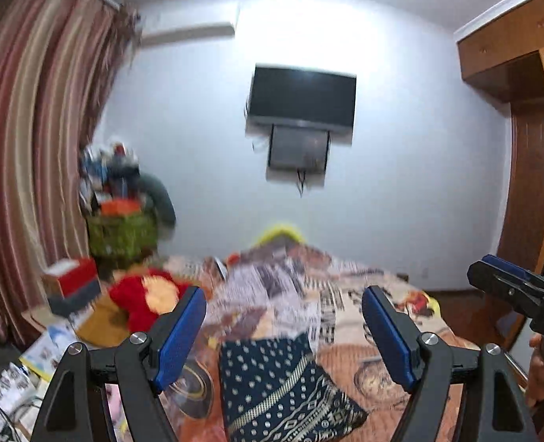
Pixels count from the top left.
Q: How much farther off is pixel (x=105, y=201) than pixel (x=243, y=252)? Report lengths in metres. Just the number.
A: 0.32
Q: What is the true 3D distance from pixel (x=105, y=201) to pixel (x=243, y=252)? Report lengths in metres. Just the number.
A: 1.07
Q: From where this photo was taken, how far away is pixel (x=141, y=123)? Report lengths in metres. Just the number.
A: 1.67
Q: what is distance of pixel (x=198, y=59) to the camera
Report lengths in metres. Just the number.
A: 1.56
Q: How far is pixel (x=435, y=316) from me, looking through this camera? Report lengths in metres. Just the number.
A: 0.62
